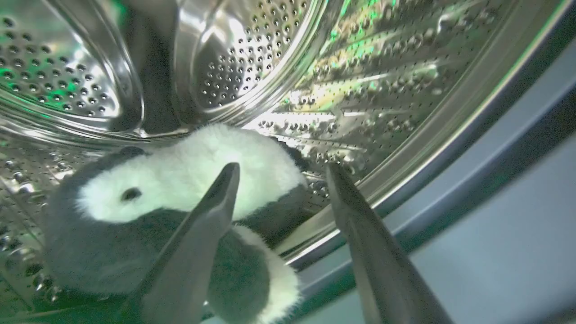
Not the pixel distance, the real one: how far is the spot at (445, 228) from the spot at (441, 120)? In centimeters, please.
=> 6.6 centimeters
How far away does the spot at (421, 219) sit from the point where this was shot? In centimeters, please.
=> 13.1 centimeters
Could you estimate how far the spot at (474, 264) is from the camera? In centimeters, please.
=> 10.9 centimeters
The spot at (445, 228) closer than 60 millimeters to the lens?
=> no
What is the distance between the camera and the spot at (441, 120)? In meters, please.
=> 0.138 meters
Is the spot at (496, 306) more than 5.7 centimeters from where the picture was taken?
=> yes
